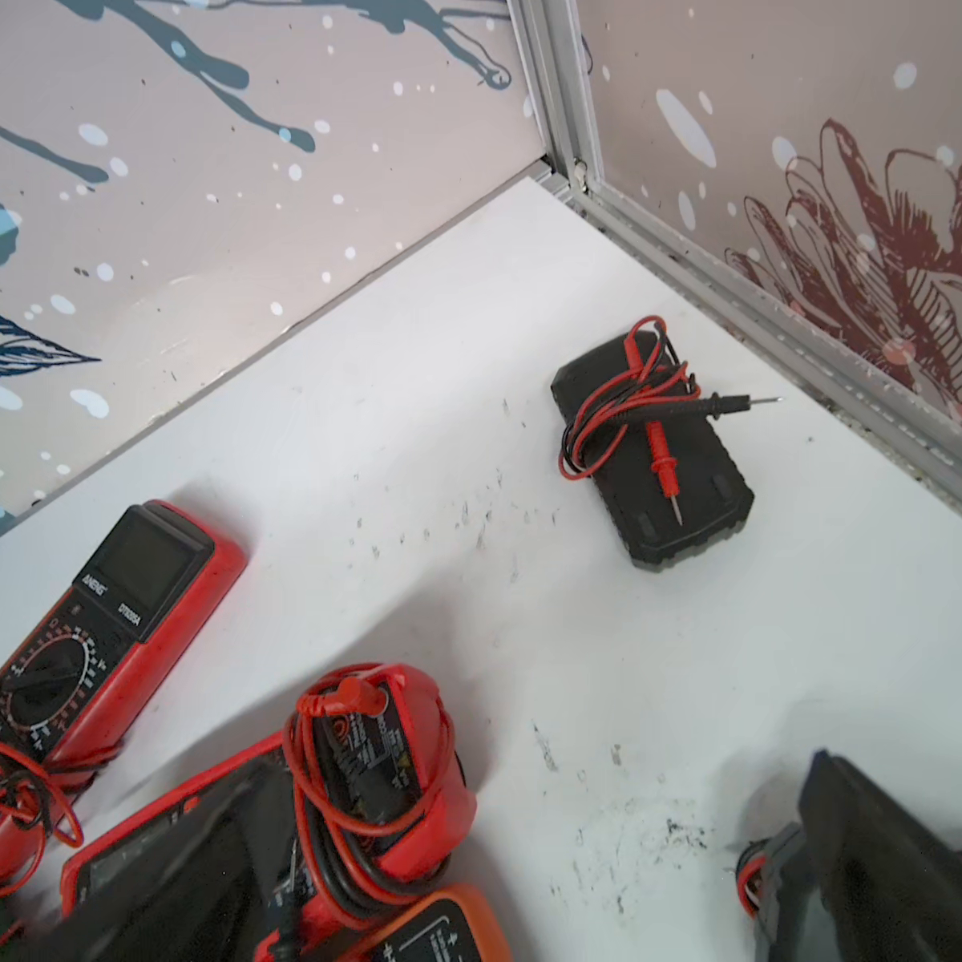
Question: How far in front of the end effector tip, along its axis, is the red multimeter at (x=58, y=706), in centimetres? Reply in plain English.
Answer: The red multimeter at (x=58, y=706) lies ahead of the gripper tips, along the gripper axis, by 14.4 centimetres.

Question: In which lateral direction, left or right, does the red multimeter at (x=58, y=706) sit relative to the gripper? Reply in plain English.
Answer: In this image, the red multimeter at (x=58, y=706) sits on the gripper's left.

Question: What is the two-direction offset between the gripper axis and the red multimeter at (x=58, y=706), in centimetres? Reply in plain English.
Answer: To center the red multimeter at (x=58, y=706) on the tool axis, the gripper moves 26.2 centimetres to the left and 14.6 centimetres down.

